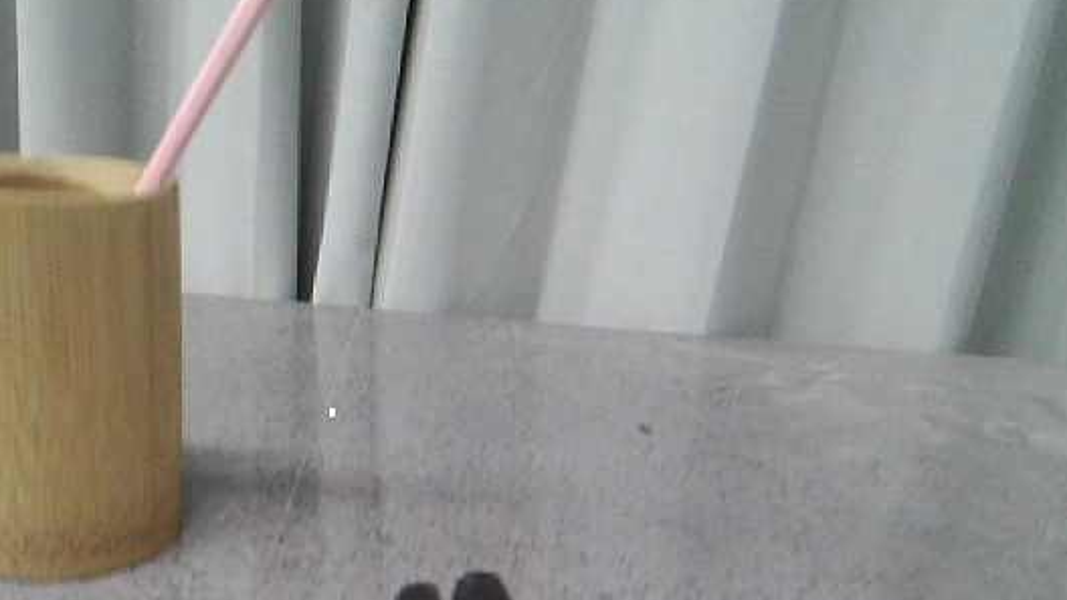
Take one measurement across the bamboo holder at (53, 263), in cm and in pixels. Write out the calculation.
Physical span ≈ 15.0 cm
Edges: (50, 159), (61, 579)
Apparent span = sqrt((61 - 50)^2 + (579 - 159)^2) = 420 px
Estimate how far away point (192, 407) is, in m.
0.496
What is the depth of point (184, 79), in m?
0.654
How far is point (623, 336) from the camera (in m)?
0.677
